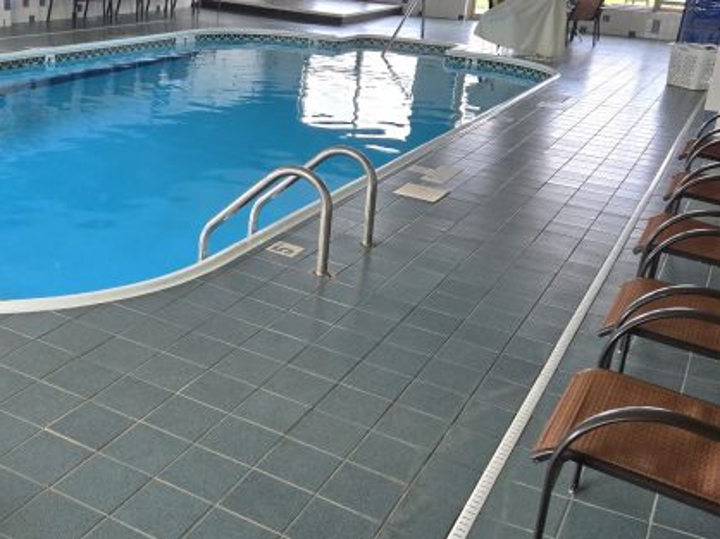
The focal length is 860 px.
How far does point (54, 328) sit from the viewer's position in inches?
115

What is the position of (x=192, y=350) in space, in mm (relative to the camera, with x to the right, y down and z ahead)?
(-570, 274, 2890)

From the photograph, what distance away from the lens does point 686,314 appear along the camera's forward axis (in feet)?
6.88

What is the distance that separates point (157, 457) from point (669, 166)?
14.9 feet

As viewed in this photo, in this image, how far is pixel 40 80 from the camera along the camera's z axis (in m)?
8.17

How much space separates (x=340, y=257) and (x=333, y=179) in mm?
2412

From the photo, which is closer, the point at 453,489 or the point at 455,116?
the point at 453,489

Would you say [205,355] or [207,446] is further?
[205,355]

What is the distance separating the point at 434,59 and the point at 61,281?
751 centimetres

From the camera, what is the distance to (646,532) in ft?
7.42

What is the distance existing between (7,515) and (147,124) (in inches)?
214

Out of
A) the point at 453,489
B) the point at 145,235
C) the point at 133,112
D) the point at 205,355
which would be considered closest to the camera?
the point at 453,489

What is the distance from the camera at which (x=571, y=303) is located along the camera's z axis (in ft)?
11.9

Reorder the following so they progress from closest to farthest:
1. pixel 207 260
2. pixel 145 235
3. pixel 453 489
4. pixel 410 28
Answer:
1. pixel 453 489
2. pixel 207 260
3. pixel 145 235
4. pixel 410 28

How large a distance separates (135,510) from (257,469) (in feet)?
1.18

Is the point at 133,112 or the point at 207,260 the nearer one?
the point at 207,260

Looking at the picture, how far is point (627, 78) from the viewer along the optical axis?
950cm

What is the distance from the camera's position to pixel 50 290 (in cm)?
414

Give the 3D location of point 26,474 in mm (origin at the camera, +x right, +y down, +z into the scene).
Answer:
(-866, 535, 2183)

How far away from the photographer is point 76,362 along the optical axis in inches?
107

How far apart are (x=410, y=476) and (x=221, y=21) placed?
34.0ft

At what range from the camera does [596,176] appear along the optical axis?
556cm

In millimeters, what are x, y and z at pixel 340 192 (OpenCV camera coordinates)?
(-114, -426, 4725)
